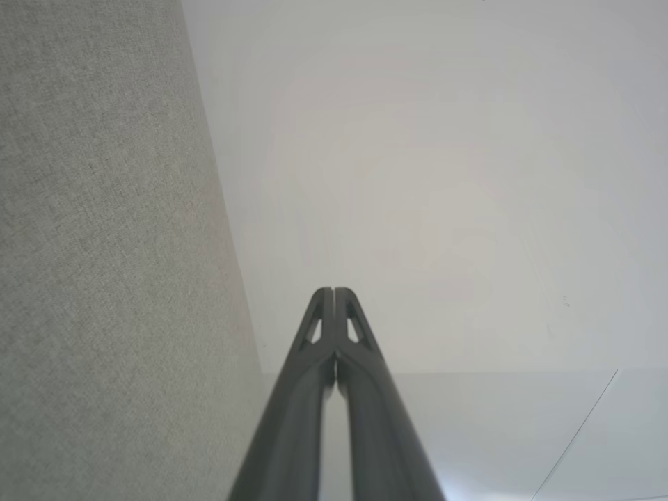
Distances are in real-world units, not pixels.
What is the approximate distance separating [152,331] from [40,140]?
0.448 feet

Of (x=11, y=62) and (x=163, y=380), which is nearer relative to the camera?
(x=11, y=62)

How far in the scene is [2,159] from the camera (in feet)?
0.43

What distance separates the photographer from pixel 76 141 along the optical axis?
170 millimetres

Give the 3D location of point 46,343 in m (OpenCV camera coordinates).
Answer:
(-0.131, 0.043, 0.154)

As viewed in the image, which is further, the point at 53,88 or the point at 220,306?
the point at 220,306

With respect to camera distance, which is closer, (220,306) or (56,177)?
(56,177)

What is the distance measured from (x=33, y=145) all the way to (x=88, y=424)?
143 mm

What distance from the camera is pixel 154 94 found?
24.4 centimetres

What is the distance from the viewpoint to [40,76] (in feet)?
0.49

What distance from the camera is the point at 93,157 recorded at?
0.18m

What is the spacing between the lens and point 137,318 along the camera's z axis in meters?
0.22

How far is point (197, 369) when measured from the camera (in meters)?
0.31

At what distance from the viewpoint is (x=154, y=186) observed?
240mm

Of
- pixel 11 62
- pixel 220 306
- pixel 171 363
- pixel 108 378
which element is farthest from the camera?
pixel 220 306

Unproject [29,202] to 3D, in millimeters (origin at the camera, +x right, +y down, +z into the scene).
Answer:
(-132, -21, 145)

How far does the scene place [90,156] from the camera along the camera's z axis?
18.1cm

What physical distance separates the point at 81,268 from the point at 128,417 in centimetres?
10.3

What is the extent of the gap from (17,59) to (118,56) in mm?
76

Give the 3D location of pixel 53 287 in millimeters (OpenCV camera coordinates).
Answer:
(-131, 17, 158)

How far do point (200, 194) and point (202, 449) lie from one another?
9.37 inches

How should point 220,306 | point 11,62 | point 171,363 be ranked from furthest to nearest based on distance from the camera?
point 220,306, point 171,363, point 11,62
